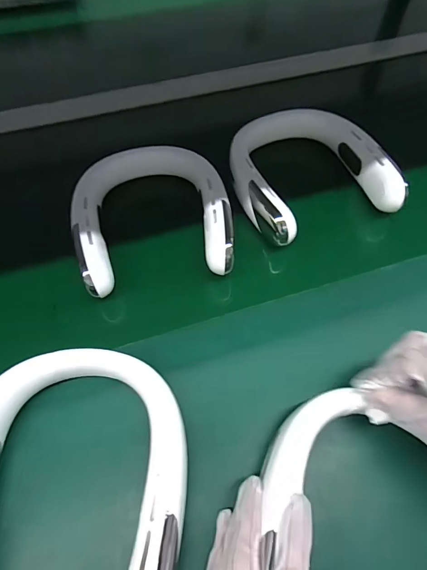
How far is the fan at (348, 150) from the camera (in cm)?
47.4
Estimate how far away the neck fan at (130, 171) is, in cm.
43.5
